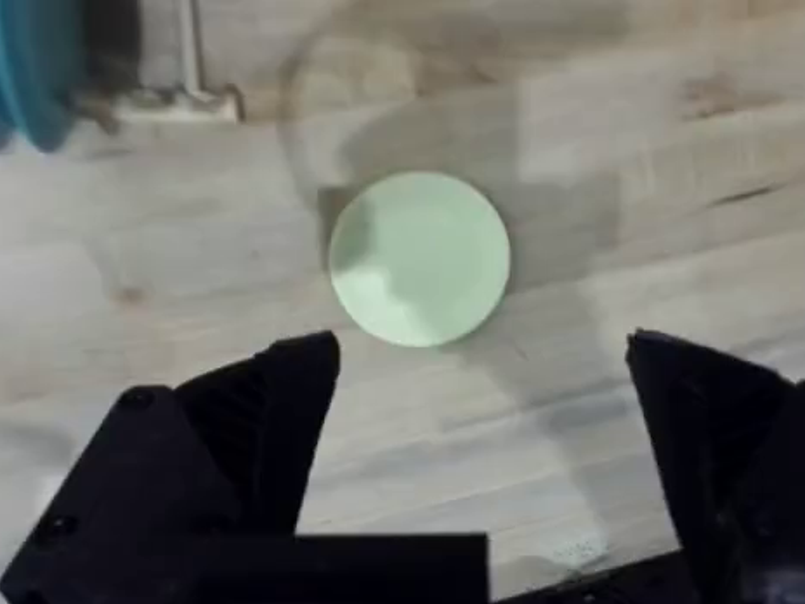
With the gripper opened to 2.6 inches, will the coaster at pixel (418,250) fit between the fingers?
Options: No | Yes
No
Camera-to-coaster at pixel (418,250) range?
Options: 15.9 inches | 8.8 inches | 28.7 inches
15.9 inches
